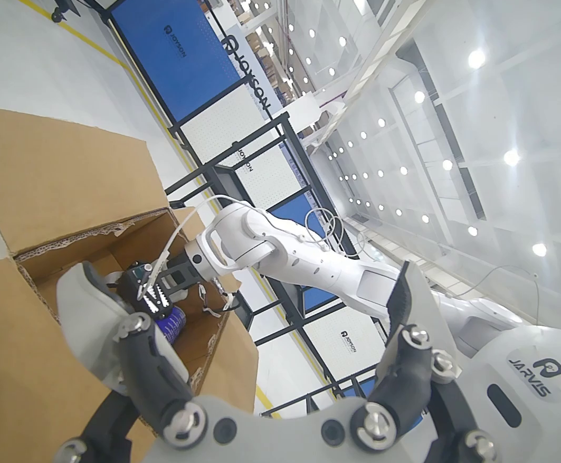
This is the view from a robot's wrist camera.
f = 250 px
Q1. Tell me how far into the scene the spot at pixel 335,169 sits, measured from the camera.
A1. about 6.70 m

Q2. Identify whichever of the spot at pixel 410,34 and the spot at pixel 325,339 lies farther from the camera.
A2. the spot at pixel 410,34

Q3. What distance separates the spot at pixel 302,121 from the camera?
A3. about 5.33 m

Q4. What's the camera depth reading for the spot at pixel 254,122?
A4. about 2.91 m

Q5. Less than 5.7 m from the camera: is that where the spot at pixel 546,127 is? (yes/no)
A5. yes

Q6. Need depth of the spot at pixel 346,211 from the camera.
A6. about 6.82 m

